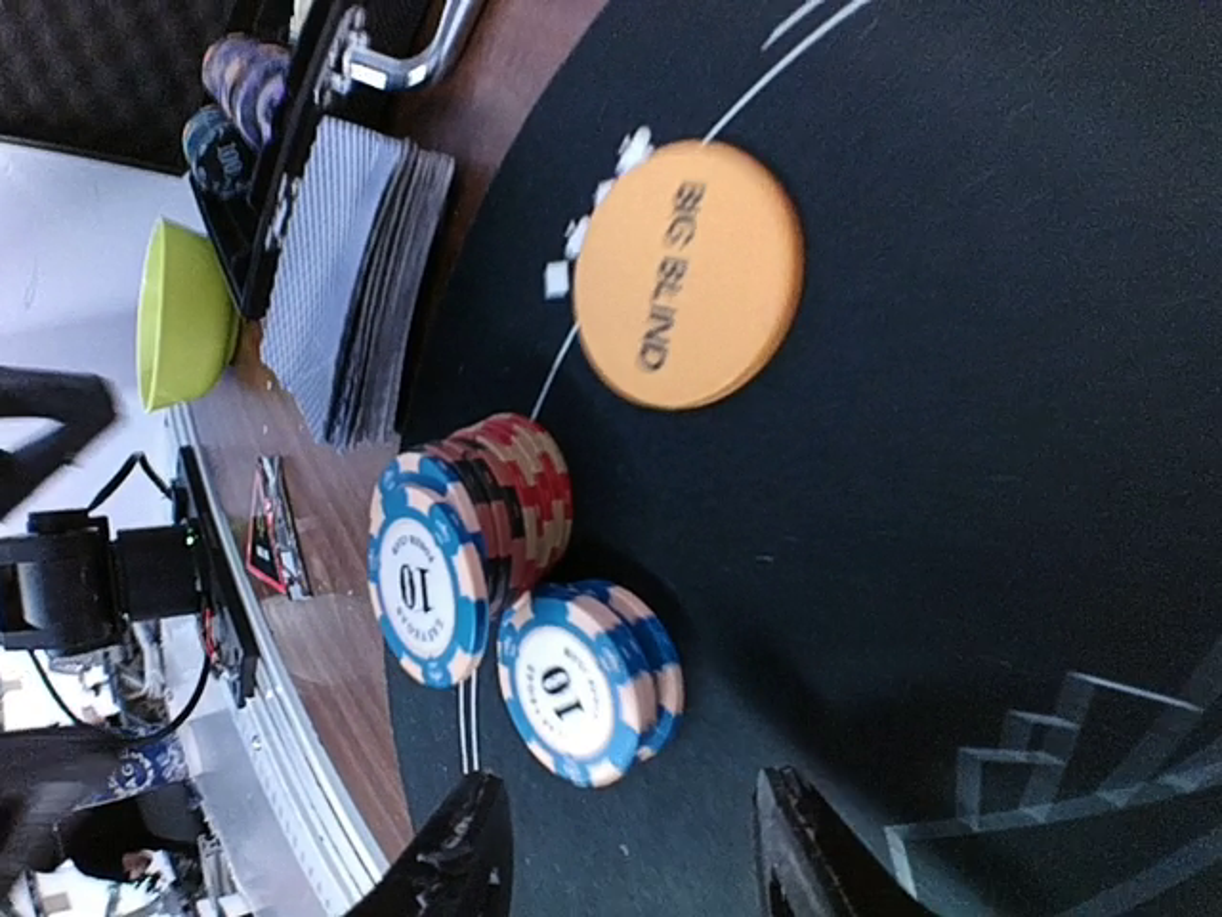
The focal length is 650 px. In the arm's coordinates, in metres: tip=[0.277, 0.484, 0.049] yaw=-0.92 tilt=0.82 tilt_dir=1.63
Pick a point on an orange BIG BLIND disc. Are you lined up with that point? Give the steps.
Orange BIG BLIND disc: at (690, 266)
Spot straight below the gripper: (728, 743)
Offset right in the picture ~ -0.002 m
Offset up in the picture ~ 0.087 m
Picture right, in the arm's axes = (cos(yaw), sin(yaw)) = (cos(-0.92), sin(-0.92)) = (0.606, -0.796)
Picture up, in the arm's axes = (-sin(yaw), cos(yaw)) = (0.796, 0.606)
Move = offset right * picture right + offset up * picture up = -0.002 * (0.606, -0.796) + 0.087 * (0.796, 0.606) = (0.068, 0.054) m
Target = tip + move = (0.277, 0.484) + (0.068, 0.054) = (0.345, 0.538) m
Length of the move = sqrt(0.068**2 + 0.054**2) = 0.087 m
Lined up (within 0.02 m)? 0.087 >= 0.02, so no
